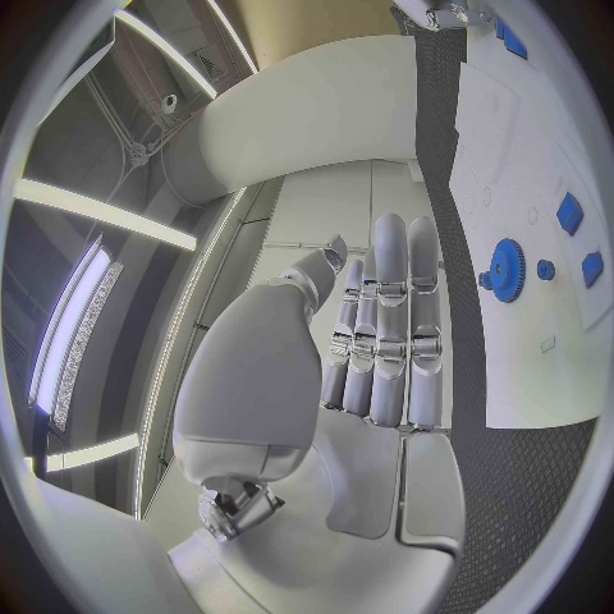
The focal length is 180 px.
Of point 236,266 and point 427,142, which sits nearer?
point 427,142

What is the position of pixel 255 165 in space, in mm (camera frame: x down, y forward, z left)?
(-1087, 1388, 524)

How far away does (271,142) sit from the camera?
1195 mm

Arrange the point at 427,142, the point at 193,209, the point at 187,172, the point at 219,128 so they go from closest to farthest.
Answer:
the point at 427,142 < the point at 219,128 < the point at 187,172 < the point at 193,209

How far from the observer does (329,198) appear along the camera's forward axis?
139.0 centimetres

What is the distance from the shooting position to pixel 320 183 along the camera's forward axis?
4.852ft

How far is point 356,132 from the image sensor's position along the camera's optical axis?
1.088 metres

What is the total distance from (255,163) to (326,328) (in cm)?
137.3

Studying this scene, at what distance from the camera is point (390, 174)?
4.445 feet

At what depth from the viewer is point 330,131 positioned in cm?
110.4

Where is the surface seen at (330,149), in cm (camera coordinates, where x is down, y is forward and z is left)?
(-109.5, 124.4, -17.2)

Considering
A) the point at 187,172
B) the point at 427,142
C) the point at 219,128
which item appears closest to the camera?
the point at 427,142

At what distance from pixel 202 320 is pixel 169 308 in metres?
0.467

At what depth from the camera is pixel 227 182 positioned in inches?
59.62

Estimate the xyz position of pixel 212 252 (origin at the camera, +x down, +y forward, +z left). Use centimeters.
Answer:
(-52.0, 178.4, 112.6)

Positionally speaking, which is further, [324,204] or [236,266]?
[236,266]

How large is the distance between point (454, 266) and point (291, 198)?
4.886 feet

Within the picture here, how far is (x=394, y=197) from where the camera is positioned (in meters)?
1.259

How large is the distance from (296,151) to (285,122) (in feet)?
0.820

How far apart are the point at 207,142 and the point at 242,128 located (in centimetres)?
35.3

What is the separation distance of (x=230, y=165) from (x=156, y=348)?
1.463m

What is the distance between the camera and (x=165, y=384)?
1.189 m
